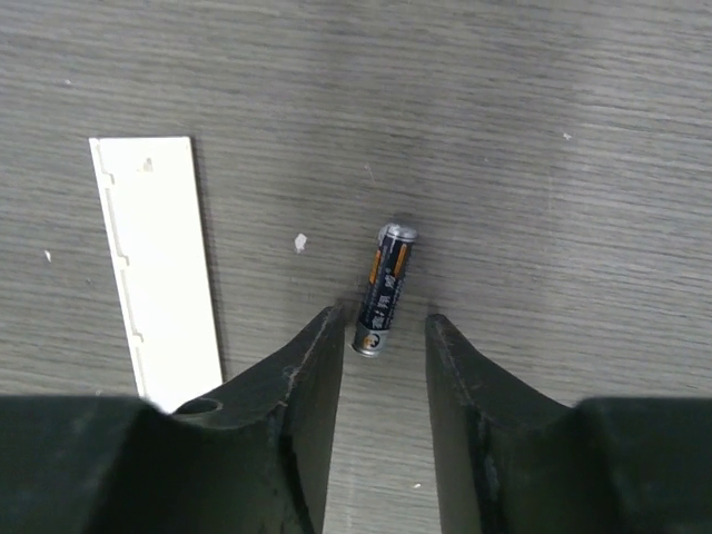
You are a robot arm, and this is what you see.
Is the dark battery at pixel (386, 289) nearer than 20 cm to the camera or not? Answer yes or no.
Yes.
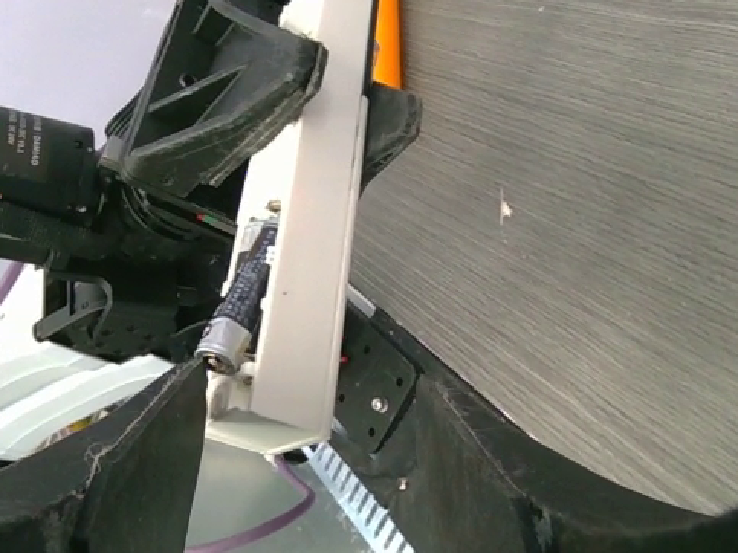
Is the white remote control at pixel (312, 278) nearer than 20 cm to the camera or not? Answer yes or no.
Yes.
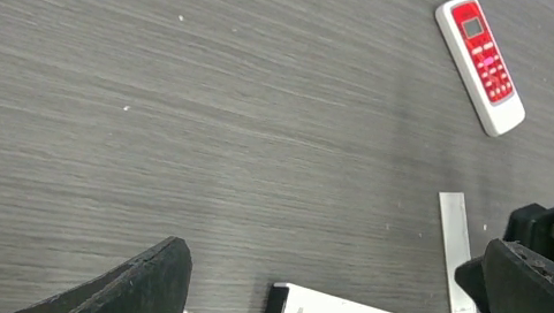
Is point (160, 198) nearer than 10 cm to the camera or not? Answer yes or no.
No.
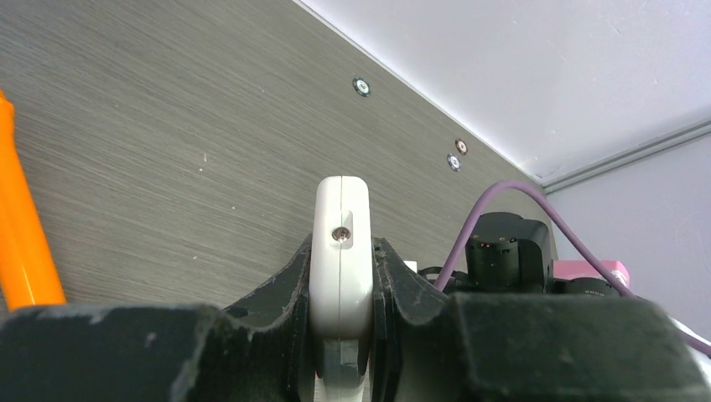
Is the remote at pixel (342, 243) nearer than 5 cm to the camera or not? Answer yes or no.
No.
